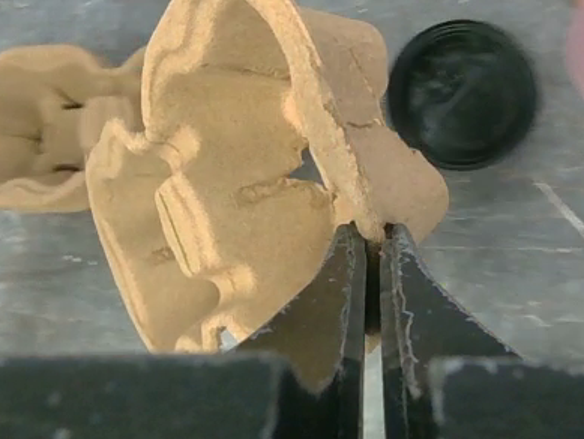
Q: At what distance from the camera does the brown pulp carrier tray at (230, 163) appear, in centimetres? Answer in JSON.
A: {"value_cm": 21.8}
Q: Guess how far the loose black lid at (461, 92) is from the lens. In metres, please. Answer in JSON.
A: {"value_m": 0.391}
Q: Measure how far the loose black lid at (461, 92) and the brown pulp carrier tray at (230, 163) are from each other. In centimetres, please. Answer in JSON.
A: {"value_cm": 22.2}
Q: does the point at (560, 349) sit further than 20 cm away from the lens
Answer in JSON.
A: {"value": true}
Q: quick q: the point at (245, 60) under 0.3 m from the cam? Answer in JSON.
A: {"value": true}
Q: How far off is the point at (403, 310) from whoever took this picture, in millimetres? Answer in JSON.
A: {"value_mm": 93}
